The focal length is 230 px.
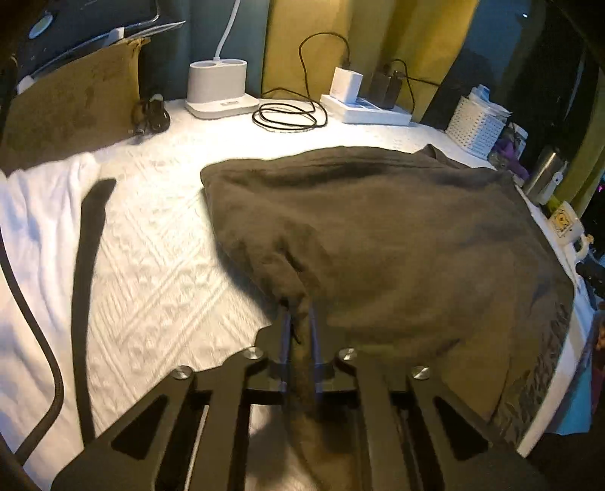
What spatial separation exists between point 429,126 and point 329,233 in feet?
1.607

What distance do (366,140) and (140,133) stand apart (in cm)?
29.7

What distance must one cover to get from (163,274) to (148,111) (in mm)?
234

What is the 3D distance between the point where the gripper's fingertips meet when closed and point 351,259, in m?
0.044

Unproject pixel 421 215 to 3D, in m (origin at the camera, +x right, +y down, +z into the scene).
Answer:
(0.112, -0.033, 0.194)

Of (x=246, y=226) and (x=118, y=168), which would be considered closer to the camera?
(x=246, y=226)

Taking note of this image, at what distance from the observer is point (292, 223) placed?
147 mm

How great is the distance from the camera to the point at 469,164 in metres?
0.349

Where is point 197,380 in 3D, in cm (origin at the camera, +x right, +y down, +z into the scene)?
(-3.6, 4.6, 6.6)

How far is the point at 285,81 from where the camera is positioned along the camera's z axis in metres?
0.324

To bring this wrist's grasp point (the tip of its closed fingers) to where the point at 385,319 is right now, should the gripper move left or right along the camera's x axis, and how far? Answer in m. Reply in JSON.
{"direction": "right", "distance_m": 0.049}

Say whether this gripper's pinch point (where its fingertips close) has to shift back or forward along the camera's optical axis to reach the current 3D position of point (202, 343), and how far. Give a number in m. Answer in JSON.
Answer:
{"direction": "back", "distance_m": 0.021}

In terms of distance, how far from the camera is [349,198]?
187 mm

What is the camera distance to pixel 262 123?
258mm

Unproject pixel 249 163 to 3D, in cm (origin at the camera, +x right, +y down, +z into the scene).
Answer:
(-4.2, -7.2, 17.9)

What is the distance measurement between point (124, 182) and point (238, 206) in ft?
0.423

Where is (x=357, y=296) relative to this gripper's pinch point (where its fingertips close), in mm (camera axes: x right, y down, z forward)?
(34, -7, 1)

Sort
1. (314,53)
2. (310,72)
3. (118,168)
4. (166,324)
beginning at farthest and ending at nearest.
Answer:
1. (310,72)
2. (314,53)
3. (118,168)
4. (166,324)

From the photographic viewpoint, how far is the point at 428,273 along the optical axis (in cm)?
15.1

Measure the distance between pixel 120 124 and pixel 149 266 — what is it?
210mm

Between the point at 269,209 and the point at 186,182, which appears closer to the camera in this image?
the point at 269,209

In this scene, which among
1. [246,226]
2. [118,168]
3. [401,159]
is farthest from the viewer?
[401,159]

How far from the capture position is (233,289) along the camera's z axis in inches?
5.21

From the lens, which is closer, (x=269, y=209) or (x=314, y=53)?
(x=269, y=209)

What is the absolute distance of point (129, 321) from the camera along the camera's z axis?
4.08 inches

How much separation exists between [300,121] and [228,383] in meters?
0.322

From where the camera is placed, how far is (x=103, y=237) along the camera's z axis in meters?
0.129
